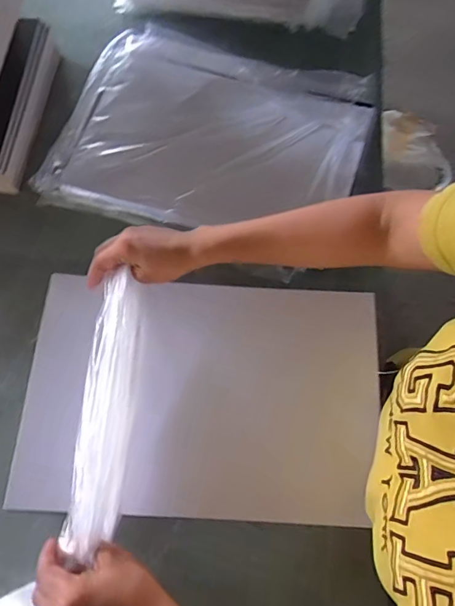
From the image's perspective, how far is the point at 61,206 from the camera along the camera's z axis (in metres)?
0.570

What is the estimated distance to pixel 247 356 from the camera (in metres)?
0.481

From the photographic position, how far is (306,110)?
0.625 metres

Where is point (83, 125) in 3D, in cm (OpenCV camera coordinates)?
(-20.5, -25.4, 61.2)

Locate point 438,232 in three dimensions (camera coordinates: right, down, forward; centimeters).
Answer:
(17.1, -5.8, 34.6)

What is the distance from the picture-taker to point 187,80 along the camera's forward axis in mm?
645

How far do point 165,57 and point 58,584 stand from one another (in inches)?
26.50

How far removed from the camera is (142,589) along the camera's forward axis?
1.189ft

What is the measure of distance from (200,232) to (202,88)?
317mm

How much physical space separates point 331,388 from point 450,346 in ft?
0.605

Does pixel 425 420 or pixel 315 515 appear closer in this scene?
pixel 425 420

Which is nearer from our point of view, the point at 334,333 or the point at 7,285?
the point at 334,333

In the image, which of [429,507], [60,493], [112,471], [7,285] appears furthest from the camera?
[7,285]

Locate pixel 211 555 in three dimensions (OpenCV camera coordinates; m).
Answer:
(-0.017, 0.281, 0.476)

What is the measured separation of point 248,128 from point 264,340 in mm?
336

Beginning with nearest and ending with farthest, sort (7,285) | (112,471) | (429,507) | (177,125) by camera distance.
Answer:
(429,507)
(112,471)
(7,285)
(177,125)

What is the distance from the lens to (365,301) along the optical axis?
0.496 m

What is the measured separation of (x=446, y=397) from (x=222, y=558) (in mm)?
325

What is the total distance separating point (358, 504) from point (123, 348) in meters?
0.291

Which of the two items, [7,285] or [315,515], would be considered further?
[7,285]

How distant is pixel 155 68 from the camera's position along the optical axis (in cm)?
63.9

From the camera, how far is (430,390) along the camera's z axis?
308 mm

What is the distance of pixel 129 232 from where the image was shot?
438mm
